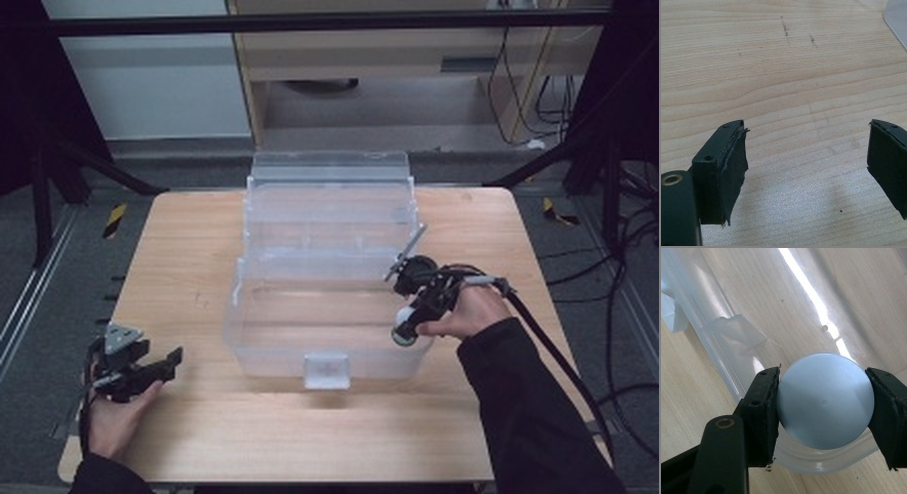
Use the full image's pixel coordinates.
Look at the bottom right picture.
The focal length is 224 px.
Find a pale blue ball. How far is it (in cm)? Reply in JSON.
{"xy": [824, 401], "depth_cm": 8.5}
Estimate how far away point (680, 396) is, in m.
0.217
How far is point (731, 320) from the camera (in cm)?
21.5
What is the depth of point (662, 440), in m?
0.218
